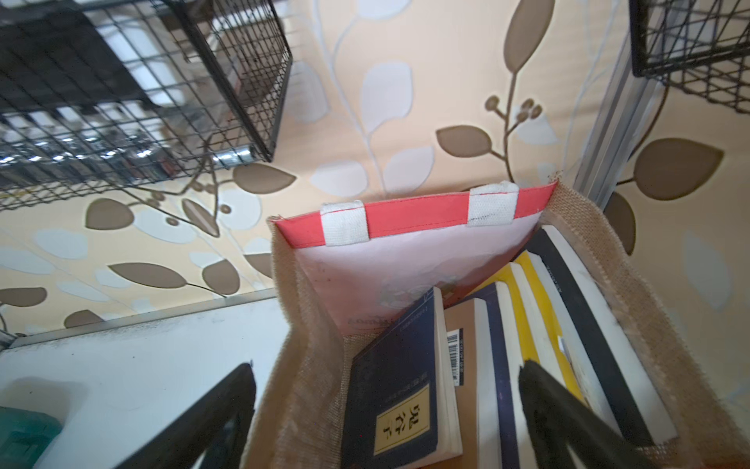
### With respect to the yellow label located at 402,422, does the canvas bag located at 420,227 appear down or up in the frame?
1: down
2: up
2

### Looking across the image horizontally, which side of the yellow label located at 402,422 are the gripper fingers on?
1: left
2: right
1

### On which side of the canvas bag located at 420,227 does the gripper appear in the picture, right or left?
1: left
2: right
1

